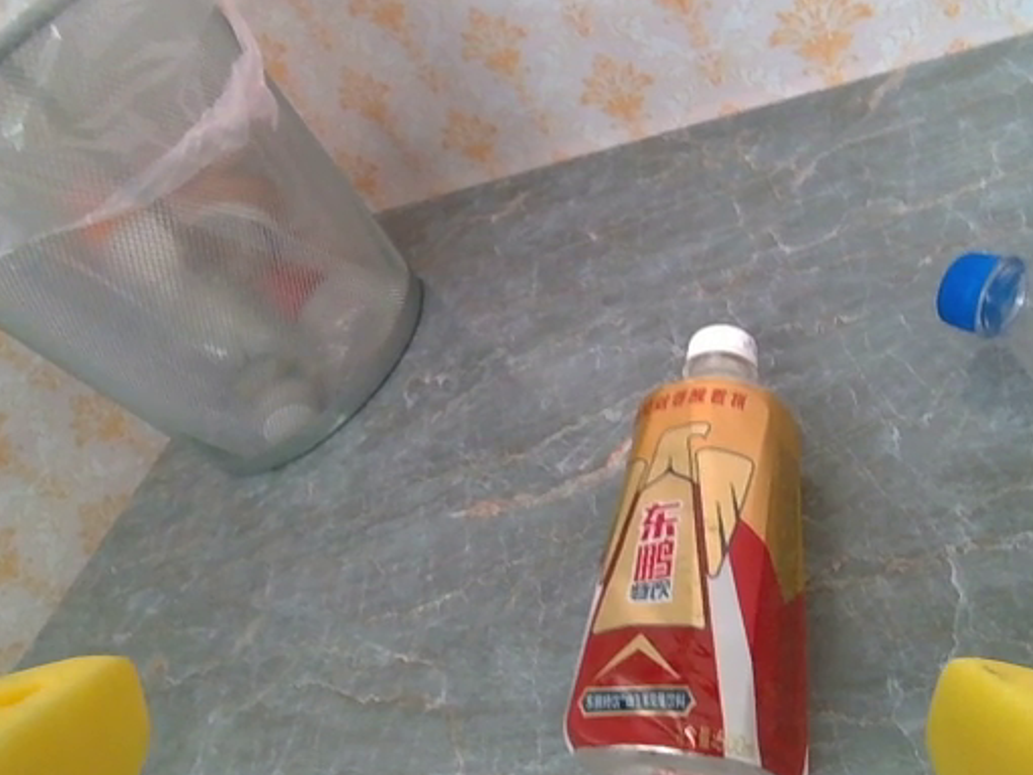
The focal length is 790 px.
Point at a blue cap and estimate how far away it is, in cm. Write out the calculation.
Pixel: (983, 284)
Opposite edges: (975, 331), (987, 253)
Apparent size = sqrt((987 - 975)^2 + (331 - 253)^2) = 79 px
True size ≈ 2.9 cm
Distance from the camera = focal length * true size / apparent size = 790 * 2.9 / 79 = 29.0 cm
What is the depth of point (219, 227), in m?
0.441
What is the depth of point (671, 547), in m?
0.260
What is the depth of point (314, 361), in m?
0.508
